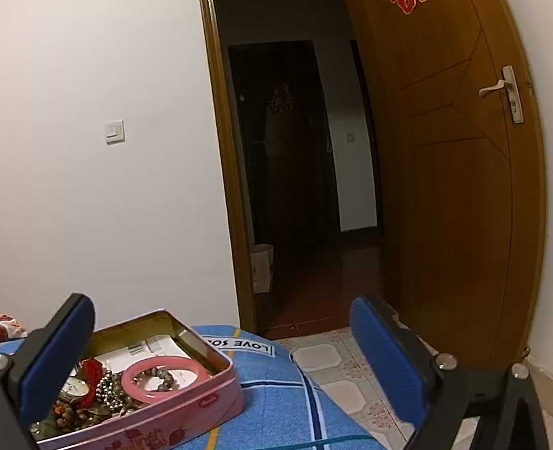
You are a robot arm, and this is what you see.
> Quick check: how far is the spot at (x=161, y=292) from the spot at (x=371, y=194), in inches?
95.4
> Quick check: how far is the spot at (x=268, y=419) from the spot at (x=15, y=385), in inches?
7.8
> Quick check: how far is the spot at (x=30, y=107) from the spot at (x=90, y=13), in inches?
21.3
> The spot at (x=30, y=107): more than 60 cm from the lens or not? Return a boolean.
True
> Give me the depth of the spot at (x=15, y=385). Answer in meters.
0.049
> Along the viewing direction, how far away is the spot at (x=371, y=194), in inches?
121.5
